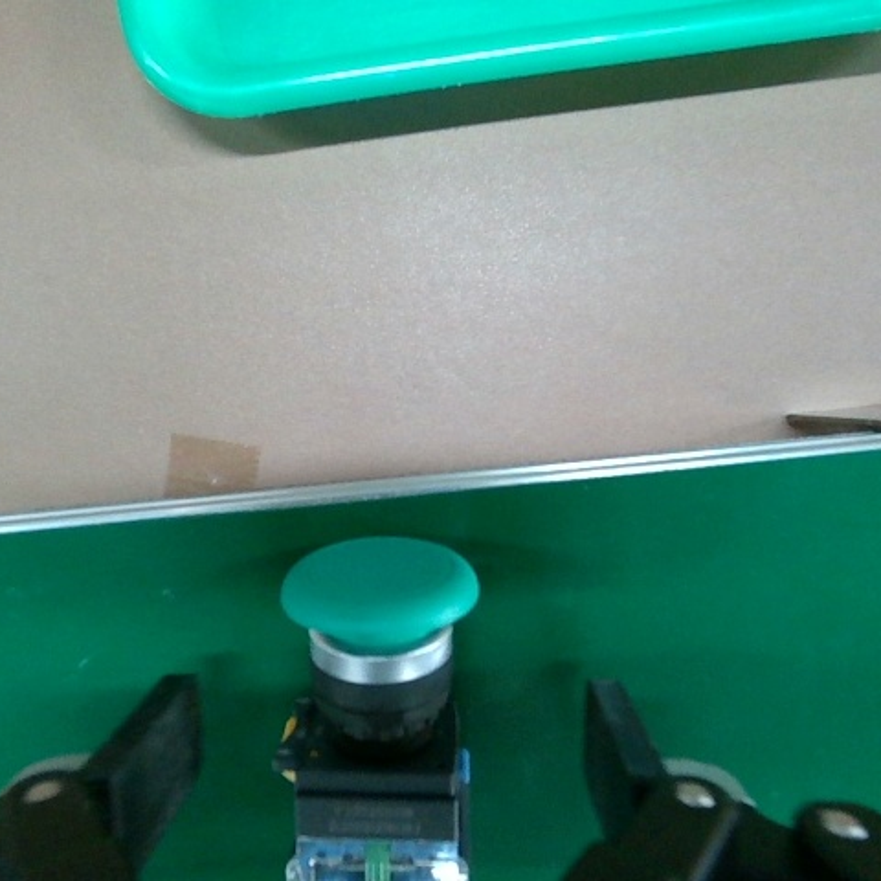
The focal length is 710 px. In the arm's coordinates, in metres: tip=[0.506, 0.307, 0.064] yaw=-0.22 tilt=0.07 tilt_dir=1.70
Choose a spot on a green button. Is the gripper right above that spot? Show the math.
Green button: pixel (377, 595)
Going straight down, the gripper lands at: (398, 702)
Offset right in the picture ≈ -0.002 m
Offset up in the picture ≈ 0.032 m
Picture right, in the arm's axes = (cos(yaw), sin(yaw)) = (cos(-0.22), sin(-0.22)) = (0.976, -0.218)
Picture up, in the arm's axes = (-sin(yaw), cos(yaw)) = (0.218, 0.976)
Move = offset right × picture right + offset up × picture up = -0.002 × (0.976, -0.218) + 0.032 × (0.218, 0.976) = (0.005, 0.032) m
Target = tip + move = (0.506, 0.307) + (0.005, 0.032) = (0.511, 0.339) m
Distance to move = √(0.005² + 0.032²) = 0.032 m
Lined up (within 0.02 m)? 0.032 ≥ 0.02, so no
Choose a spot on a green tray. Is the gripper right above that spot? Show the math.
Green tray: pixel (223, 55)
Going straight down, the gripper lands at: (398, 702)
Offset right in the picture ≈ -0.056 m
Offset up in the picture ≈ 0.175 m
Picture right, in the arm's axes = (cos(yaw), sin(yaw)) = (cos(-0.22), sin(-0.22)) = (0.976, -0.218)
Picture up, in the arm's axes = (-sin(yaw), cos(yaw)) = (0.218, 0.976)
Move = offset right × picture right + offset up × picture up = -0.056 × (0.976, -0.218) + 0.175 × (0.218, 0.976) = (-0.017, 0.183) m
Target = tip + move = (0.506, 0.307) + (-0.017, 0.183) = (0.489, 0.490) m
Distance to move = √((-0.017)² + 0.183²) = 0.184 m
Lined up (within 0.02 m)? 0.184 ≥ 0.02, so no
